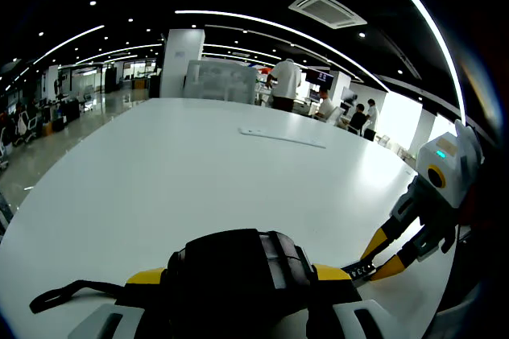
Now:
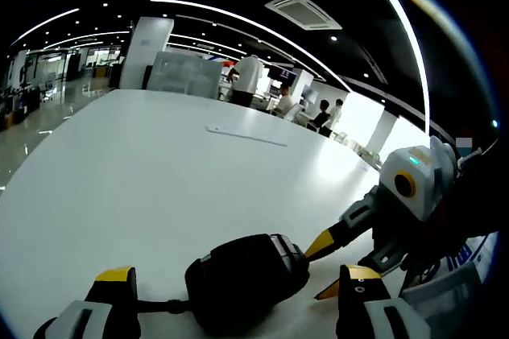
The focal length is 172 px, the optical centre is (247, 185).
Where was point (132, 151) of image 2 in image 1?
[163, 154]
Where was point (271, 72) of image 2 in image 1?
[308, 76]
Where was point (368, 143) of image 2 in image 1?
[410, 146]
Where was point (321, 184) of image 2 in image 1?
[361, 187]
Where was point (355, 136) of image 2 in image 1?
[397, 139]
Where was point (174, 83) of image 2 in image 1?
[211, 91]
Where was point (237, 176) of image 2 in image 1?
[270, 177]
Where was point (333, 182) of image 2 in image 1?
[374, 184]
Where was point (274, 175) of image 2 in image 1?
[310, 177]
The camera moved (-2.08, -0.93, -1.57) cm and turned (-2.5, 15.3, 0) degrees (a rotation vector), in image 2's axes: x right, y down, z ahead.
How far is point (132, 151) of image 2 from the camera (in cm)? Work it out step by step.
Match in image 1: (163, 154)
Lens distortion: too large to triangulate
Depth ≈ 24.1 cm
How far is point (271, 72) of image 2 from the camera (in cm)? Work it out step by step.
Match in image 1: (308, 76)
Lens distortion: too large to triangulate
Depth ≈ 405.5 cm
